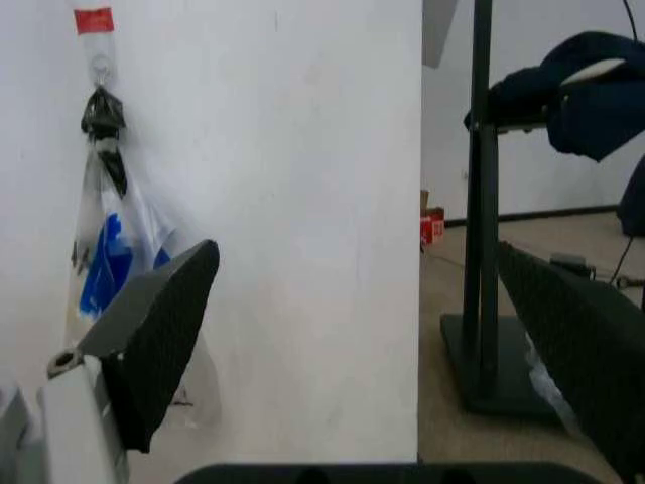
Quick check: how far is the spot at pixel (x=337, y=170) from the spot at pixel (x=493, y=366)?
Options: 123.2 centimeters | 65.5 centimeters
65.5 centimeters
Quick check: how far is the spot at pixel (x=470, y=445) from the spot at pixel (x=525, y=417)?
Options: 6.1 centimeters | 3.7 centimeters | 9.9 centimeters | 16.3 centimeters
16.3 centimeters
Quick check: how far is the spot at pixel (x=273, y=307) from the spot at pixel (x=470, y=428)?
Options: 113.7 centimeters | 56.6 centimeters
56.6 centimeters
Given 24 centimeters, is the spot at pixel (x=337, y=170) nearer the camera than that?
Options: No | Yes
No
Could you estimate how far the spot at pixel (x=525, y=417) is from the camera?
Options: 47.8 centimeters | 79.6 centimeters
79.6 centimeters
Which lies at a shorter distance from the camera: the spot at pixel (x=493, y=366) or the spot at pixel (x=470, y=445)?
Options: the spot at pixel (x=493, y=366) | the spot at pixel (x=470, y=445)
the spot at pixel (x=470, y=445)
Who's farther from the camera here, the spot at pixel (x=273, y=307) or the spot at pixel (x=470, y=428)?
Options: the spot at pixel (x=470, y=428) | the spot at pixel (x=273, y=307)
the spot at pixel (x=470, y=428)
